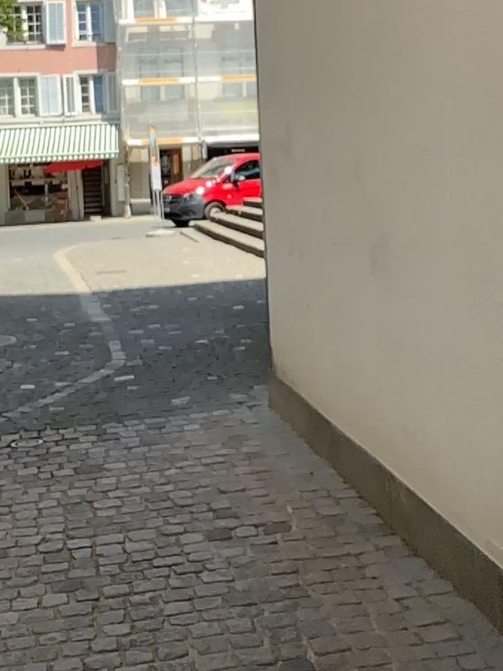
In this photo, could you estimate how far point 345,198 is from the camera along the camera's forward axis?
4714mm

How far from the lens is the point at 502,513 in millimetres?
3398

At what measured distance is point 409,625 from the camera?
139 inches

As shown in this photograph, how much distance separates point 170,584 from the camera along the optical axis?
3.92 meters

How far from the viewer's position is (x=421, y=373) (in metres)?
4.01

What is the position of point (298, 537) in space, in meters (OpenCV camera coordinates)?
(0.15, 0.66, 4.27)

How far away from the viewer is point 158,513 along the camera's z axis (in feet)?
15.0

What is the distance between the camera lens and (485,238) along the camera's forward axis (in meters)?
3.39

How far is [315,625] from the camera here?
11.7 feet

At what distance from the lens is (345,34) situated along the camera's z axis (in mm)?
4523
